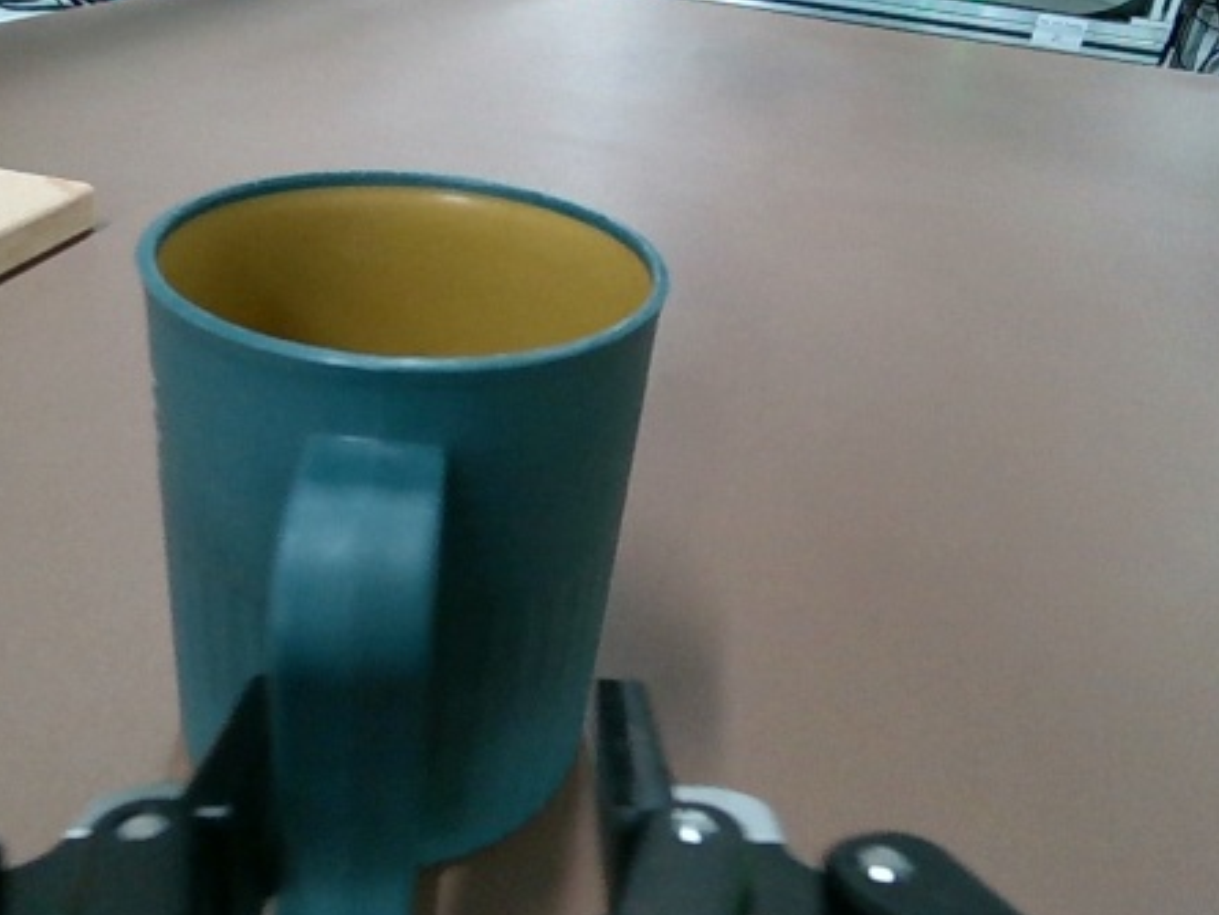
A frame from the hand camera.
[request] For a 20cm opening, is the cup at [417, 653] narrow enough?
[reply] Yes
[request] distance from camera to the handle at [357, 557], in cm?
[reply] 11.8cm.
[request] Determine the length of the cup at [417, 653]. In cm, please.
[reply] close to 11.8cm
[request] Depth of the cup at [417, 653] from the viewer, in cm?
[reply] It's 12.1cm away.
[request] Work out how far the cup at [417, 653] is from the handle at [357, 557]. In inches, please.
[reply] Just about 0.5in.
